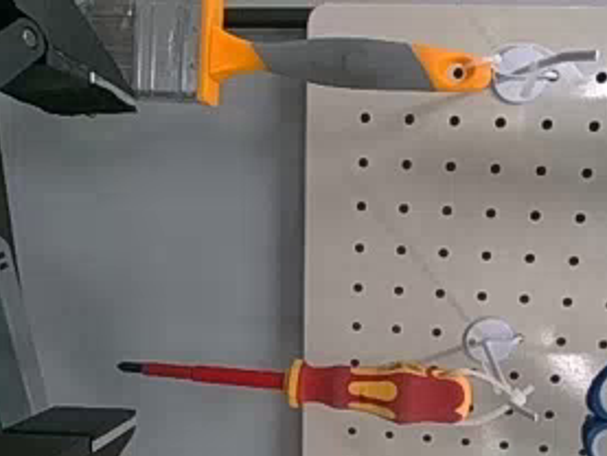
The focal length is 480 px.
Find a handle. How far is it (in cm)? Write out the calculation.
Position in the image: (410, 393)
Edges: (287, 389), (469, 395)
Apparent size = √((469 − 287)² + (395 − 389)²) = 182 px
Real size ≈ 9.6 cm
Distance = focal length × real size / apparent size = 480 × 9.6 / 182 = 25.3 cm
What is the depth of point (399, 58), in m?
0.22
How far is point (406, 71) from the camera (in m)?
0.23
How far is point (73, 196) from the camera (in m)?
0.38
